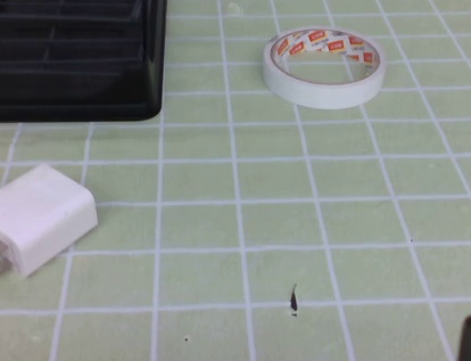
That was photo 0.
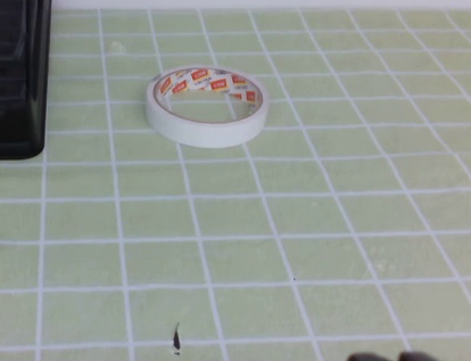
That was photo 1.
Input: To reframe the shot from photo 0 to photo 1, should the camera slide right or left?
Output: Right.
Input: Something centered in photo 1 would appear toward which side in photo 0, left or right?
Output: Right.
